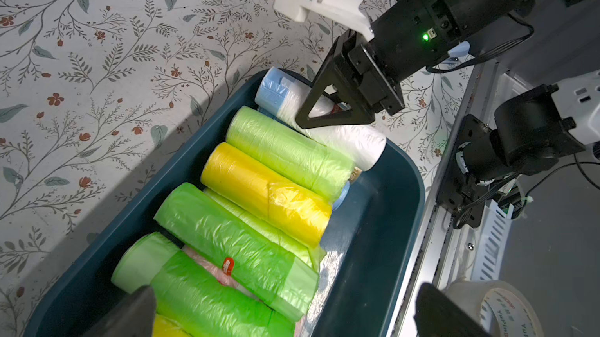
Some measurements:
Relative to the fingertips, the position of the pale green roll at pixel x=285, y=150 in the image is higher.
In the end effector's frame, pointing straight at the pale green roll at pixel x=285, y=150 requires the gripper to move down.
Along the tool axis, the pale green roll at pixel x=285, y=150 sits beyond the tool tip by 17.5 centimeters.
